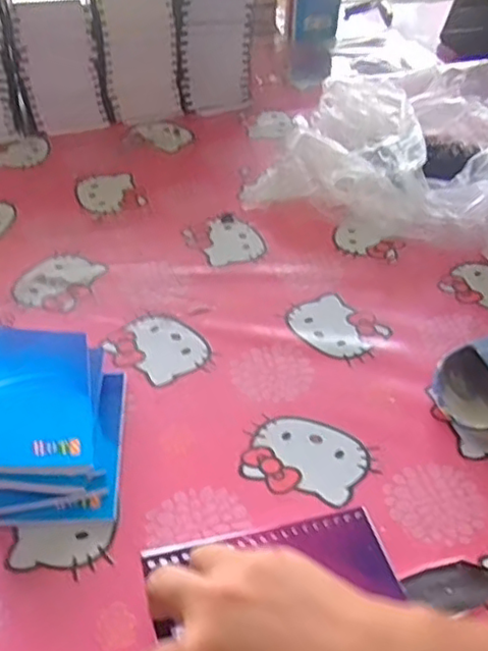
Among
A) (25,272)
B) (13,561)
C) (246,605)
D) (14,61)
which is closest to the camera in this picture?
(246,605)

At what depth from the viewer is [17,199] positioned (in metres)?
0.71

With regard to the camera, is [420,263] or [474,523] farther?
[420,263]

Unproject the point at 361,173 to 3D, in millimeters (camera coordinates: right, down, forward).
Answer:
(118, -154, 668)

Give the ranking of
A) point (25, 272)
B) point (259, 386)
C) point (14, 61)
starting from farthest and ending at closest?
point (14, 61), point (25, 272), point (259, 386)

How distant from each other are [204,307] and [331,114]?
1.028 feet

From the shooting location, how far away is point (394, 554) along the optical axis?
1.381ft

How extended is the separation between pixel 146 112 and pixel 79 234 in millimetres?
268

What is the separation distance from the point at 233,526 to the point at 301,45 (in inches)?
36.75

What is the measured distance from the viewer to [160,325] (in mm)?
570

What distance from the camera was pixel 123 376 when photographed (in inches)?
20.53

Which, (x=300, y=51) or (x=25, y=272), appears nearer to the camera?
(x=25, y=272)

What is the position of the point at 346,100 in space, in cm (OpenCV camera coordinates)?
(12.1, -26.4, 77.5)

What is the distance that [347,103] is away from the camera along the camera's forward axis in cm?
77.1

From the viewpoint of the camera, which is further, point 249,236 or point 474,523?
point 249,236

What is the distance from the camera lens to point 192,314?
584 mm

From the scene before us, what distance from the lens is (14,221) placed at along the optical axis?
679 millimetres

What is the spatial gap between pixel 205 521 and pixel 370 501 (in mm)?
113

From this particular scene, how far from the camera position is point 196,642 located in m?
0.25

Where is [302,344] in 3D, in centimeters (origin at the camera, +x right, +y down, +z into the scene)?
(4.9, 1.6, 55.8)

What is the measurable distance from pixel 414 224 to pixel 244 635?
0.51 m

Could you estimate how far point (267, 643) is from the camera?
245mm

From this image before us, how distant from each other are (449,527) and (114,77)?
0.65 m
